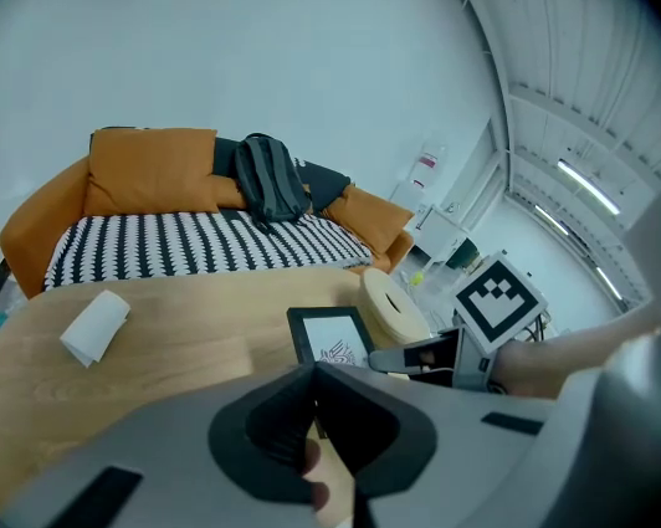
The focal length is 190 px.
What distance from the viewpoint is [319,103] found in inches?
36.18

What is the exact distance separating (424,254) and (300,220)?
263.3 centimetres

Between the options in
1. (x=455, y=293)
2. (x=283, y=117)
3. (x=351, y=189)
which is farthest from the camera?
(x=351, y=189)

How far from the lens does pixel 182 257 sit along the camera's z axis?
0.45 metres

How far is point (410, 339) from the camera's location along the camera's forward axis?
35.4 centimetres

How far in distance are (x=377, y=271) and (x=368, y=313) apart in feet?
0.41

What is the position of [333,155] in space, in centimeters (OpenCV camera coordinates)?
(3.3, -75.8, 121.5)

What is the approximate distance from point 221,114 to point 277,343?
1039 millimetres

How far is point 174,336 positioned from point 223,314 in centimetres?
9.5

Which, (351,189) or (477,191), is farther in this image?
(477,191)

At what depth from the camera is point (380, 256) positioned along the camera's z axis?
1123 millimetres

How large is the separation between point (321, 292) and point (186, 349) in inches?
13.13

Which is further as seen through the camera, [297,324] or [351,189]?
[351,189]

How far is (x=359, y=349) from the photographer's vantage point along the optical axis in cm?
23.6

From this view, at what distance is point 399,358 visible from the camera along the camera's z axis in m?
0.19

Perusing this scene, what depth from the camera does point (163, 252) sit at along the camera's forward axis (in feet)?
1.40

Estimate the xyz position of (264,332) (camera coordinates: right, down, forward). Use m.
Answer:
(-0.123, 0.128, 0.323)

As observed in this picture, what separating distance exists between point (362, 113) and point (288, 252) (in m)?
1.14

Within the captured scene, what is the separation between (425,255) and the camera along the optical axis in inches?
117.96

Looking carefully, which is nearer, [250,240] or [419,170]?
[250,240]

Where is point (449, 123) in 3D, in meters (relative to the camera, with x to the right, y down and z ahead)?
(1.321, -1.520, 1.619)

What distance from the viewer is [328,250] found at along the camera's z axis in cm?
87.8

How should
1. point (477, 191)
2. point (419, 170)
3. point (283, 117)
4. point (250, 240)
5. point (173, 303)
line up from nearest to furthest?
point (173, 303) → point (250, 240) → point (283, 117) → point (419, 170) → point (477, 191)
